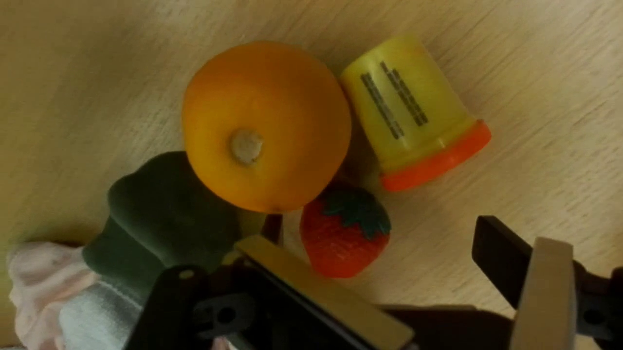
**Question:** depth of the surface at (432,109) relative to the surface at (246,253), how much more
**Answer:** 0.9 inches

**Question:** Between the surface at (603,297) and the surface at (365,31), what's closest to the camera?
**Answer:** the surface at (603,297)

**Question:** As seen in the photo, which lies farther from the camera: the surface at (522,44) or the surface at (383,267)?
**Answer:** the surface at (383,267)

